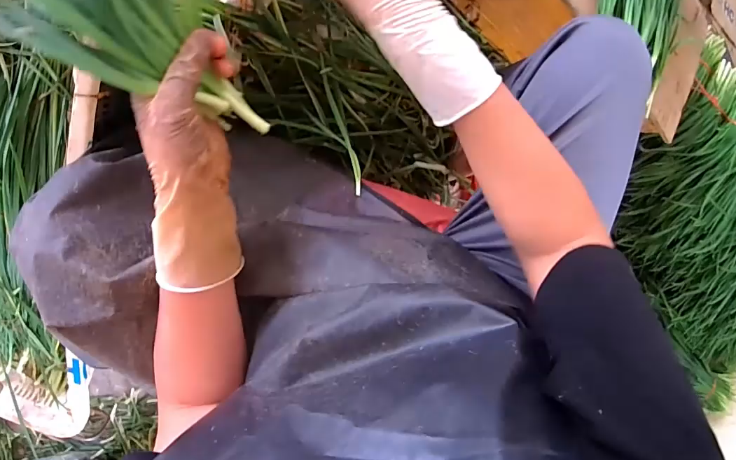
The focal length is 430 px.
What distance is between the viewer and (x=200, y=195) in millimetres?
283

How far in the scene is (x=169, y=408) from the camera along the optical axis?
34.8 centimetres

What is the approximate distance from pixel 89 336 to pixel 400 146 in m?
0.506

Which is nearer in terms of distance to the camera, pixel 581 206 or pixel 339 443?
pixel 339 443

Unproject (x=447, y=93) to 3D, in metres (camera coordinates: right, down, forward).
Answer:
(0.061, -0.098, 0.302)

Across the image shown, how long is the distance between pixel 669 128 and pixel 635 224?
1.006 ft

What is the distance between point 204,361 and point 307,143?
36.9cm

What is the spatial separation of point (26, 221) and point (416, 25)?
0.370 metres

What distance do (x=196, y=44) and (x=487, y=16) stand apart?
2.058ft

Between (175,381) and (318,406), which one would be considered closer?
(318,406)

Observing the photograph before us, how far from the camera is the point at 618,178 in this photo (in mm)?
416

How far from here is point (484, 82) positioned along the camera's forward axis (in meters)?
0.302

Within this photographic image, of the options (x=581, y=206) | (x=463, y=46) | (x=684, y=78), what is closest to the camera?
(x=463, y=46)

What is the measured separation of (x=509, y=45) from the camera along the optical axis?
0.743m

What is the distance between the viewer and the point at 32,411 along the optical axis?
0.499 meters

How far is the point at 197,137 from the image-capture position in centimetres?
26.7

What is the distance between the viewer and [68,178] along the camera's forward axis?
0.320 metres

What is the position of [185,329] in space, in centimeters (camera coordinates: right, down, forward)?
(-14.7, 8.6, 32.6)

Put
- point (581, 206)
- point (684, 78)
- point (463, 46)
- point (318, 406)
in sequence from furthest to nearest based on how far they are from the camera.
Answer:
1. point (684, 78)
2. point (581, 206)
3. point (463, 46)
4. point (318, 406)

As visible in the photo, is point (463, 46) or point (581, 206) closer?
point (463, 46)

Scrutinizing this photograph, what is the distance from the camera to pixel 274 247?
380 millimetres

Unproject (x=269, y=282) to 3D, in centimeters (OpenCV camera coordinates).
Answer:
(-8.6, 4.8, 37.2)

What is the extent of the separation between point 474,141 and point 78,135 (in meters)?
0.402
